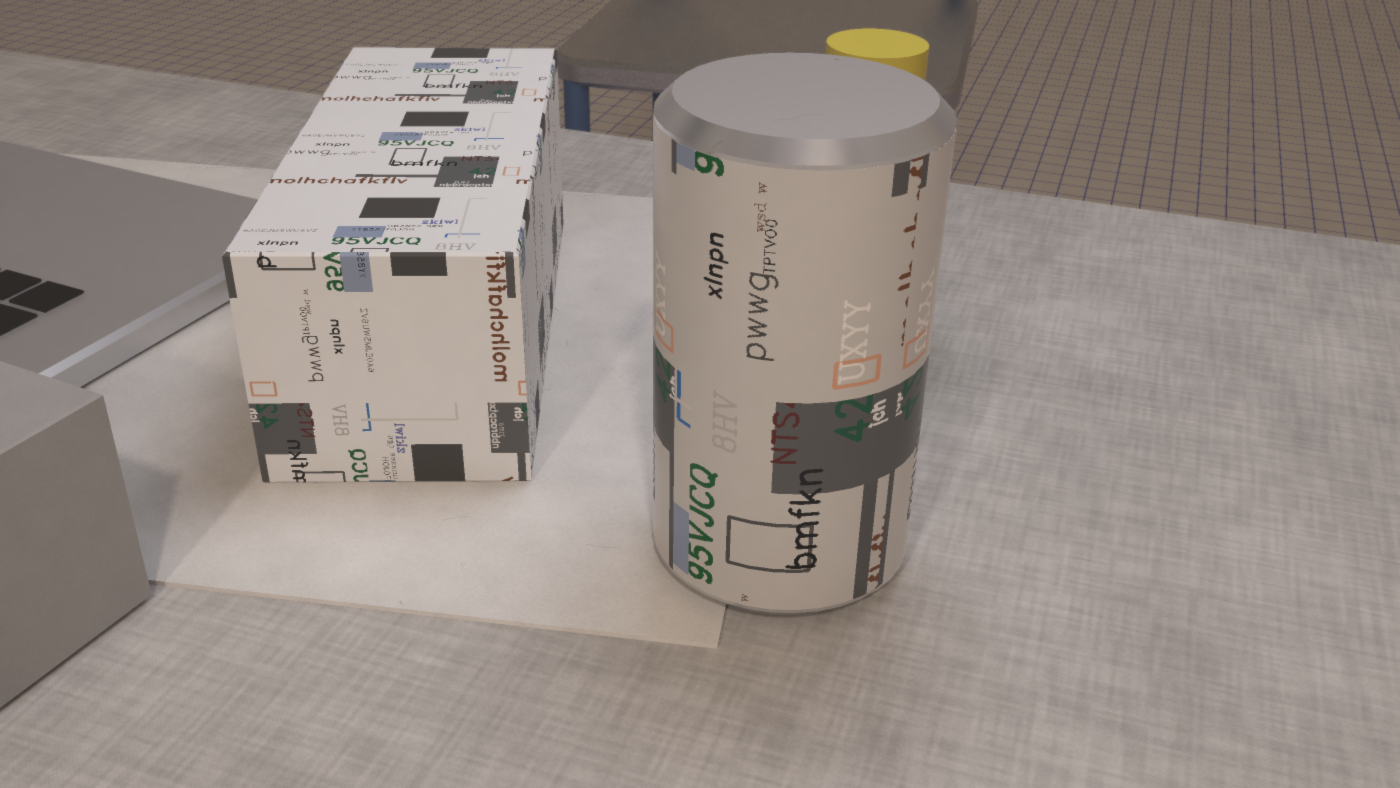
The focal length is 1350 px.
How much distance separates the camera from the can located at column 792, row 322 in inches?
11.2 inches
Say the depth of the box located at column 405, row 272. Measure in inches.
13.5 inches
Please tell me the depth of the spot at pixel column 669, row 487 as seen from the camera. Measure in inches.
12.9 inches
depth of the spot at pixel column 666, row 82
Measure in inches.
56.1 inches
